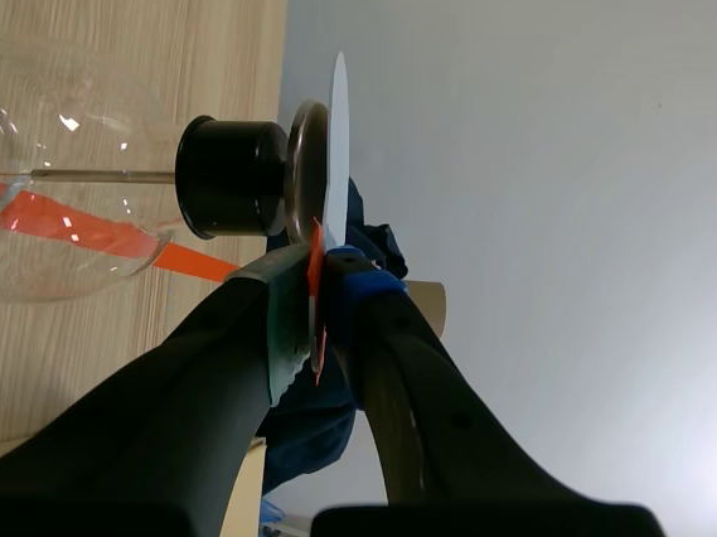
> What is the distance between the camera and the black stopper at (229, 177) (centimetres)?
14.1 centimetres
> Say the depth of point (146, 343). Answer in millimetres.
334 millimetres
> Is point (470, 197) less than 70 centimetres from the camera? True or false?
False
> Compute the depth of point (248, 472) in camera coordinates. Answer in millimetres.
241 millimetres
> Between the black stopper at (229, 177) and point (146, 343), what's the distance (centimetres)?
23.3 centimetres
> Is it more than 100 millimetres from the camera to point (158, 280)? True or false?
True
